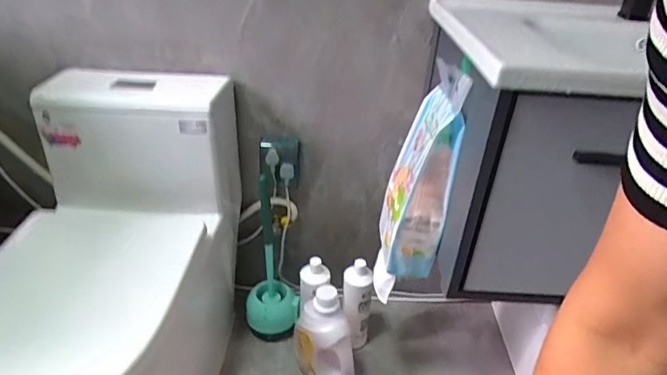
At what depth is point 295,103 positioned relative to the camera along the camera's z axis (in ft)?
3.585

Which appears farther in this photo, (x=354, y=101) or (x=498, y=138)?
(x=354, y=101)

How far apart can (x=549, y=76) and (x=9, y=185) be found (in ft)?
3.900

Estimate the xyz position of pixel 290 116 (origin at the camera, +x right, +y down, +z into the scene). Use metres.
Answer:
(-0.101, -0.169, 1.098)

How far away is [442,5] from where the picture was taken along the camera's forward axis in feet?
3.054

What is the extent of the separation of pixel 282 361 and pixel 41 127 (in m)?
0.772

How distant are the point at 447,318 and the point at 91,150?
103.7cm

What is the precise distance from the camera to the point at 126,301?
110.2 cm

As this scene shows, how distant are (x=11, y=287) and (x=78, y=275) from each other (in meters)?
0.123

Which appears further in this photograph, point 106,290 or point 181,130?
point 106,290

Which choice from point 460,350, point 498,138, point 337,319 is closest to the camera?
point 498,138

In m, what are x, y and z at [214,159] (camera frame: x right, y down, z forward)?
(-0.279, -0.065, 1.084)

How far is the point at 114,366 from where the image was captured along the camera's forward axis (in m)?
1.101

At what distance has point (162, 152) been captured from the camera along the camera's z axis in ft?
3.362

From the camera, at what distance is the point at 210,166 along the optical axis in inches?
42.89

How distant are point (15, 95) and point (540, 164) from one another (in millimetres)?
1196

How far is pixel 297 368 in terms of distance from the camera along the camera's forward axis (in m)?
1.123

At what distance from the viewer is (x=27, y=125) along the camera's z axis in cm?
119.6

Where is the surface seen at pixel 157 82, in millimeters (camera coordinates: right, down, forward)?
(-403, -240, 1062)

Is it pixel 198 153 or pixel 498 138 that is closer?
pixel 498 138

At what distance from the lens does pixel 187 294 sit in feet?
3.999

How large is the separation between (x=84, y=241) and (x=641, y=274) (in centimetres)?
104.5

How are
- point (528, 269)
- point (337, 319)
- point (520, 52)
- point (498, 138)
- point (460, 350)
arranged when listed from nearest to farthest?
point (498, 138) < point (528, 269) < point (520, 52) < point (337, 319) < point (460, 350)
